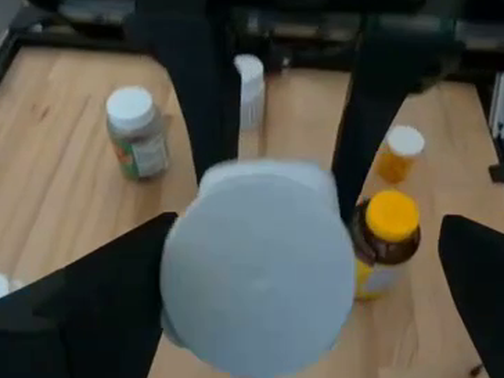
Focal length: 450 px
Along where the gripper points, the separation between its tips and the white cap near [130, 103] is 38.8 centimetres.
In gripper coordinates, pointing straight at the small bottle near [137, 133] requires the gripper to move down.
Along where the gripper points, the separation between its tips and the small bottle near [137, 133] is 38.2 centimetres.
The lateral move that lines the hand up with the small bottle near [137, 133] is 16.7 centimetres to the left.
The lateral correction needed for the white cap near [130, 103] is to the left.
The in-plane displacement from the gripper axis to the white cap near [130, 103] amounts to 17.3 centimetres to the left and 5.4 centimetres down.
